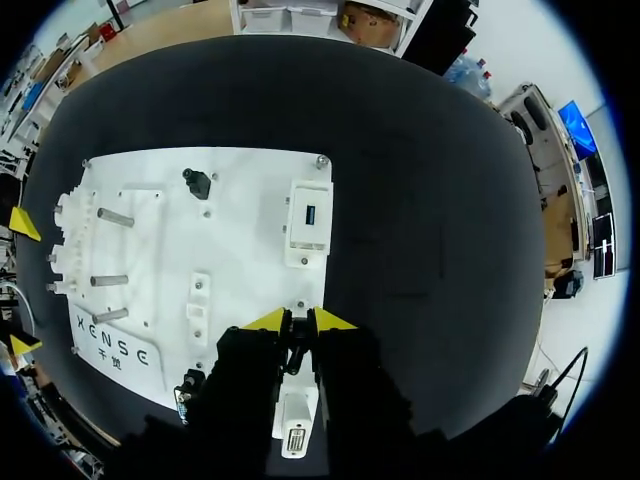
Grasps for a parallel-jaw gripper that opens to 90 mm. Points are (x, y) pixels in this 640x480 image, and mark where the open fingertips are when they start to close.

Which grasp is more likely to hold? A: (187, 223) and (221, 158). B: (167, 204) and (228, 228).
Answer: A

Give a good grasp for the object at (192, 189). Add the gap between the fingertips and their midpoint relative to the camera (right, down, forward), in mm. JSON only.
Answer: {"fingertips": [[188, 214], [223, 167]], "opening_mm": 42, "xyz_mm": [-73, -31, 136]}

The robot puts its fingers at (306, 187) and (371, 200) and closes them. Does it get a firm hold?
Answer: No

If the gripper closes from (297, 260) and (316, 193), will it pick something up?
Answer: No

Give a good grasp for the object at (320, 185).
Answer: [[271, 218], [342, 224]]

